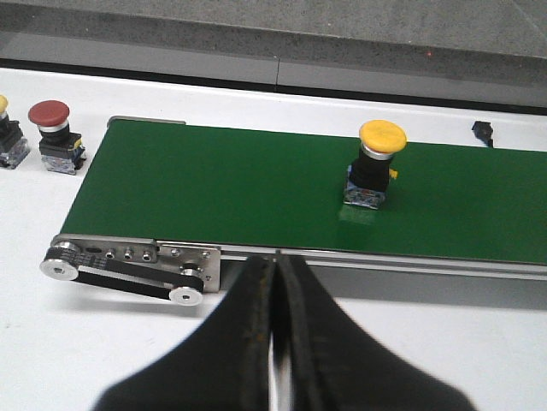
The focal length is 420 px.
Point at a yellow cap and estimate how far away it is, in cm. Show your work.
Location: (382, 136)
Endpoints: (360, 136), (405, 136)
Apparent span = 405 − 360 = 45 px
Physical span ≈ 3.7 cm
Distance = focal length × physical span ÷ apparent span = 420 × 3.7 ÷ 45 = 34.5 cm
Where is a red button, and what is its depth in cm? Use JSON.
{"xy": [49, 113], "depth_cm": 41.7}
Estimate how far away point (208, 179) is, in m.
0.383
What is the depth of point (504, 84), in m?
0.597
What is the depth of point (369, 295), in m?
0.397
